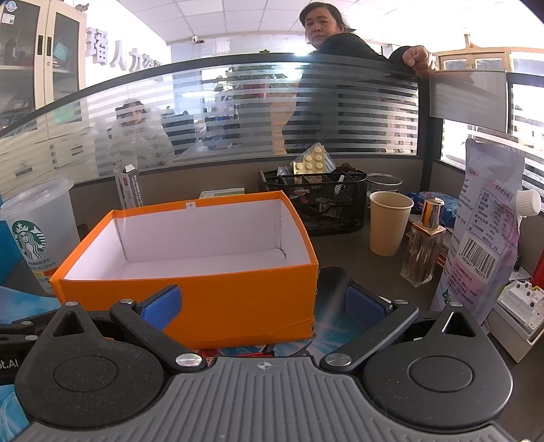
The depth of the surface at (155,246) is 0.407 metres.
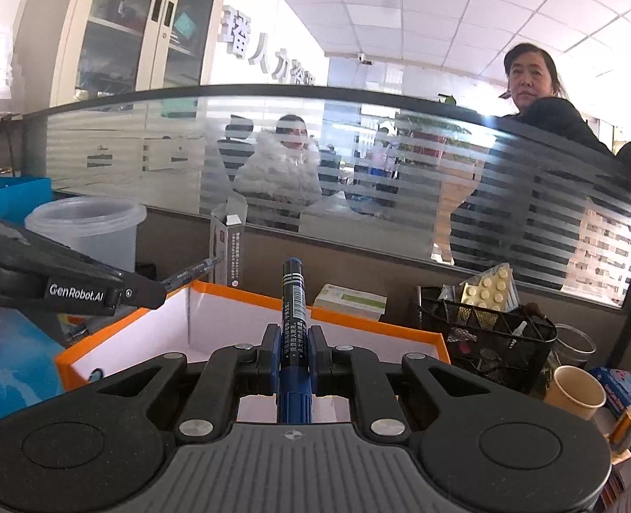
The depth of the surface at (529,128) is 0.349 metres.
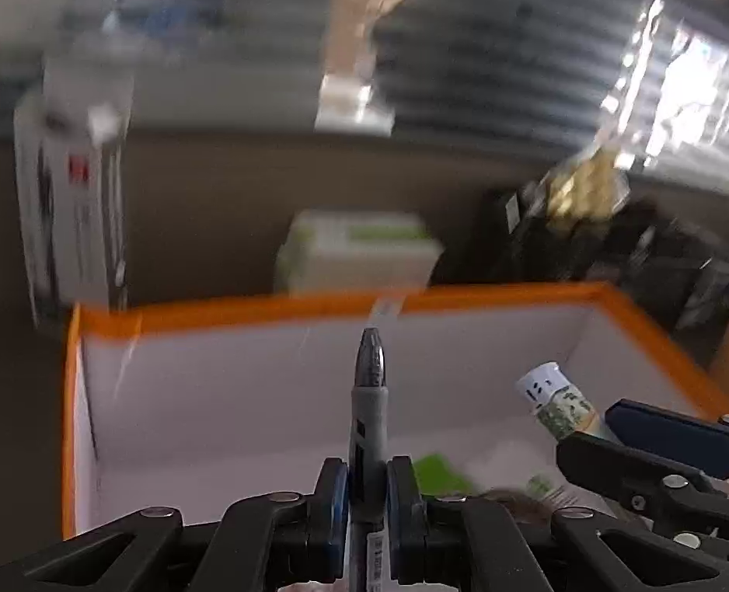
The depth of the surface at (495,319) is 0.306 metres.
